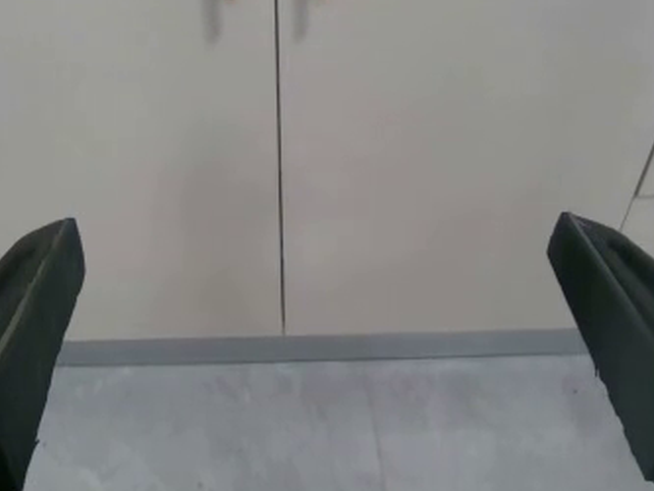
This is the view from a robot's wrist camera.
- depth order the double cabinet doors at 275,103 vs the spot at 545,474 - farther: The spot at 545,474.
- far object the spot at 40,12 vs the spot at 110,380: The spot at 110,380.
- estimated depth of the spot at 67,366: 98.0 centimetres.
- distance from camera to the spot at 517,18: 63.3 centimetres.
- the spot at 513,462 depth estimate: 89.2 centimetres.
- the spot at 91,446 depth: 88.8 centimetres.
